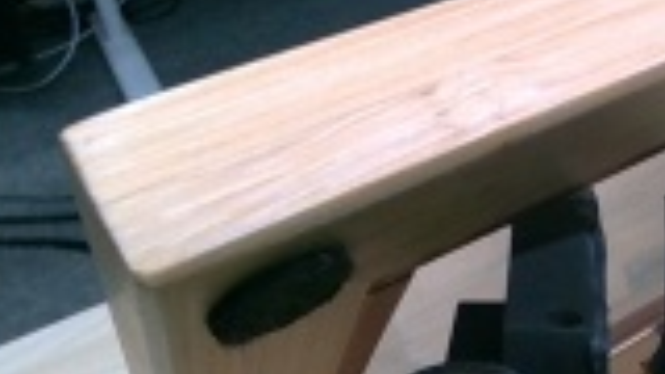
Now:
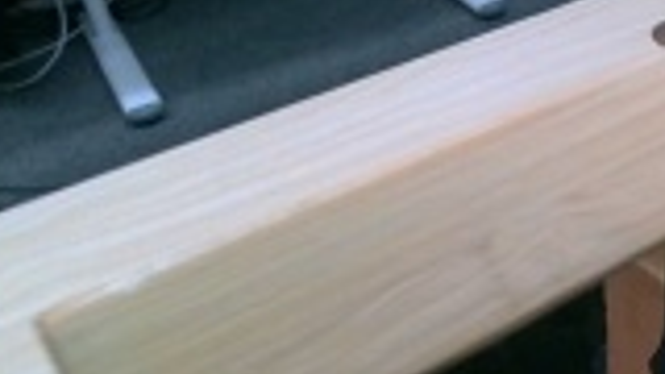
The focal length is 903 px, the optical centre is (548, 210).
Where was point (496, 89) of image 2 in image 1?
hidden
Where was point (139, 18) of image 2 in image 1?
[150, 20]
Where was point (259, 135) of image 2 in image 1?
hidden
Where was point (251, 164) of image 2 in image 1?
hidden
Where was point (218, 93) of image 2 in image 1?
hidden
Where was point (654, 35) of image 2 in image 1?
out of view
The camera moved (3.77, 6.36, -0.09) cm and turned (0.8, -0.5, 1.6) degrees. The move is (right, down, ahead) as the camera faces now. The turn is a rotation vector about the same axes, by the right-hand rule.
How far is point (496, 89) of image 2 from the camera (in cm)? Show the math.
Match in image 1: hidden, so can't triangulate
Depth ≈ 51.7 cm
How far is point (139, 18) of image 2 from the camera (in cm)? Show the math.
Match in image 1: (150, 20)
Lens distortion: small
Without the rotation = (150, 20) rotated by (-0.8, 0.5, -1.6) degrees = (156, 45)
Disparity in y = 45 - 18 = 27 px
Pixels from centre = 45 - 210 = -165 px
Depth = (focal length × move down - pixels from centre × move ahead) / disparity = (903 × 6.36 - (-165) × (-0.09)) / 27 = (5743.08 - 14.85) / 27 = 5728.23 / 27 = 212.2 cm
